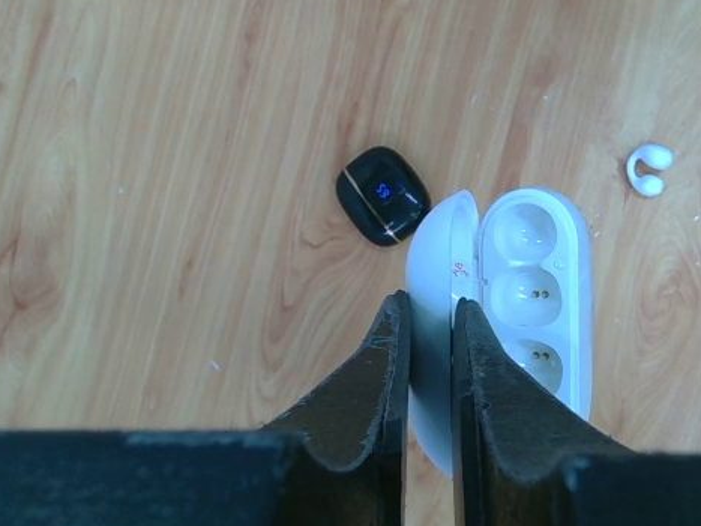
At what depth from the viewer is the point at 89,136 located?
0.438 metres

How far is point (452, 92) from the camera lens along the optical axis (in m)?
0.370

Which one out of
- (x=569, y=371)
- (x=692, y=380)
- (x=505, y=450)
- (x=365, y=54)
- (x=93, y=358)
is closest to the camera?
(x=505, y=450)

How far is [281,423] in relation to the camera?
0.272 feet

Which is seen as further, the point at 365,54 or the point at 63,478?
the point at 365,54

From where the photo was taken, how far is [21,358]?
1.483 ft

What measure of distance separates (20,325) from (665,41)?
0.434 m

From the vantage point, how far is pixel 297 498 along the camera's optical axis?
42 mm

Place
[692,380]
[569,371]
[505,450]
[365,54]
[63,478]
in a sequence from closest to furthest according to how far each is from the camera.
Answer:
[63,478], [505,450], [569,371], [692,380], [365,54]

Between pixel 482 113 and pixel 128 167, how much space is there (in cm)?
22.6

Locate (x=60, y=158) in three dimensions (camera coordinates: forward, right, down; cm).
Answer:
(44.4, -18.4, -6.8)

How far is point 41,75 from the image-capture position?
44.8 centimetres

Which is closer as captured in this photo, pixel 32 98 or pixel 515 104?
pixel 515 104

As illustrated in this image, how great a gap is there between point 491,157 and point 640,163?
0.083 metres

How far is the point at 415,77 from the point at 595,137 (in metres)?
0.110

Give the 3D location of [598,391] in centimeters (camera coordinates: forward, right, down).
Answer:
(34.7, 13.7, 7.1)

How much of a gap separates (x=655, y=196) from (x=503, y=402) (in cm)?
29.5

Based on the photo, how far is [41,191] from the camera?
44.8cm

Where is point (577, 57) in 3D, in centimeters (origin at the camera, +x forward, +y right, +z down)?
(34.8, 12.8, -11.6)

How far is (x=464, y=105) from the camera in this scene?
14.47 inches

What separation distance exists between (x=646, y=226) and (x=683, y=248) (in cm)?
2.3

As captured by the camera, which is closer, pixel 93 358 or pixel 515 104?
pixel 515 104

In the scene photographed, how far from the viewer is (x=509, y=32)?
1.180 ft
